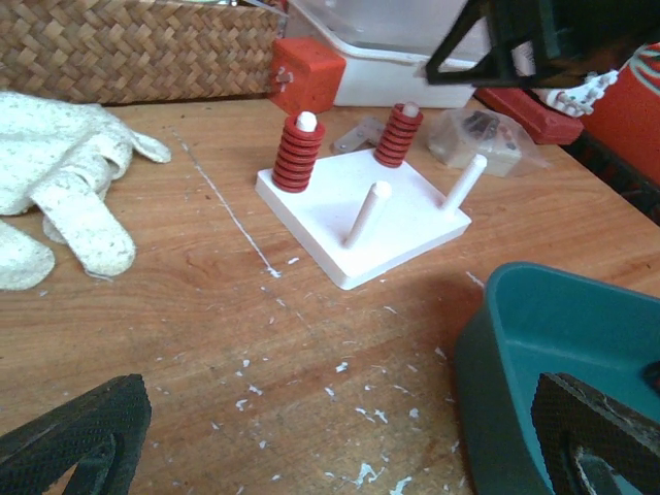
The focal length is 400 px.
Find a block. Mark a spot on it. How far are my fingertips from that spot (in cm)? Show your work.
Where the fingertips would meet: pixel (340, 393), depth ≈ 9.5 cm
Block: pixel (305, 69), depth ≈ 38.9 cm
Forward = object depth - fingertip depth = 38.9 - 9.5 = 29.4 cm
Right of the fingertips ≈ -3.1 cm
Down from the fingertips ≈ -21.1 cm
Total distance = √(forward² + right² + down²) = √(29.4² + (-3.1)² + (-21.1)²) = 36.3 cm
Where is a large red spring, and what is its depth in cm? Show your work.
Position in the image: (402, 128)
Edges: (386, 165), (410, 106)
Span in pixels = √((410 - 386)² + (165 - 106)²) = 64 px
True span ≈ 5.7 cm
Depth = focal length × true span / span in pixels = 400 × 5.7 / 64 = 35.6 cm
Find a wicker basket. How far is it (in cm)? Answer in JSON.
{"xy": [72, 51], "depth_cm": 28.8}
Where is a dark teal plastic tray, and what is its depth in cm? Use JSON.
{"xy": [547, 320], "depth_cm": 28.2}
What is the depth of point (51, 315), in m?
0.207
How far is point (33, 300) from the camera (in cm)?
20.9
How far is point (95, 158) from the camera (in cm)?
25.0
